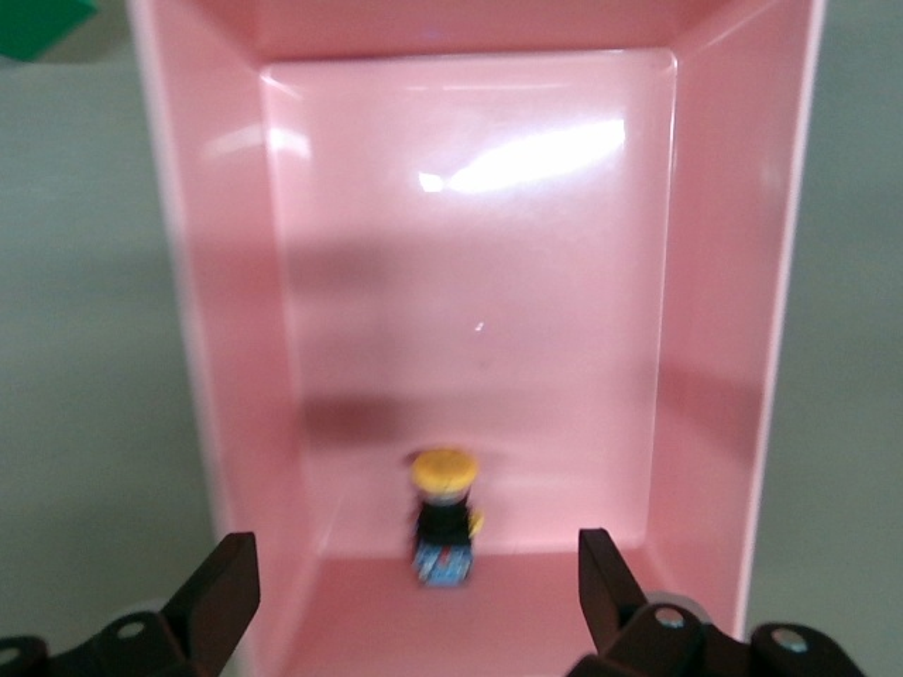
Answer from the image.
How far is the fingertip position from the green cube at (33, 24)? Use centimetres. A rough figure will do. 30 cm
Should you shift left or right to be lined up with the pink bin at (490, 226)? right
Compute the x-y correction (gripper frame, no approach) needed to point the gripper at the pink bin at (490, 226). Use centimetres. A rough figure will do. 3 cm right; 11 cm up
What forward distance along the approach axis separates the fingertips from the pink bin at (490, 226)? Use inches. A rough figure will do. 6 in
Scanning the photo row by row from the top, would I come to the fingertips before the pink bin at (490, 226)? no
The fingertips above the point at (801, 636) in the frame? yes
